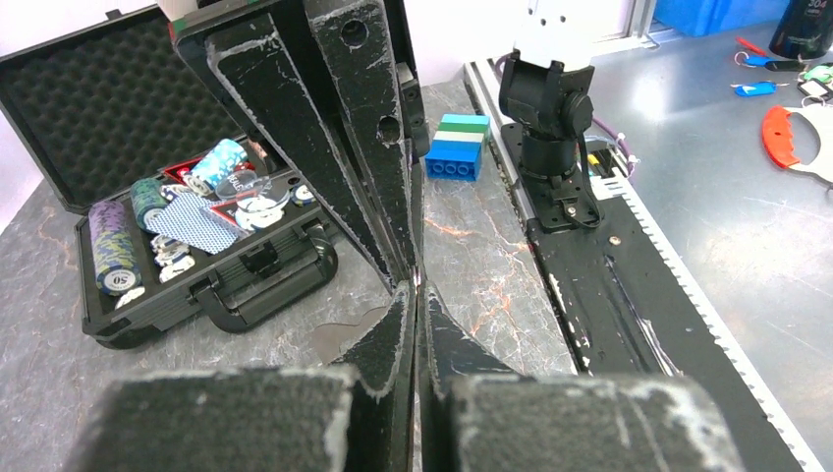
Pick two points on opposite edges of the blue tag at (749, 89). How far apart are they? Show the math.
Real size ≈ 5.2 cm
Opposite edges: (735, 91), (776, 87)
Size in the image = sqrt((776 - 735)^2 + (91 - 87)^2) = 41 px
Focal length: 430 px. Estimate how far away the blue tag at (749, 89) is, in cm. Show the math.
Depth = focal length * real size / size in the image = 430 * 5.2 / 41 = 54.5 cm
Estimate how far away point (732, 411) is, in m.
0.32
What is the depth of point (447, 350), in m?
0.09
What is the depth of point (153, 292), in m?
0.40
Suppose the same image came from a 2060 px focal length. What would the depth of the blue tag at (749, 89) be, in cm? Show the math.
Depth = focal length * real size / size in the image = 2060 * 5.2 / 41 = 261.3 cm
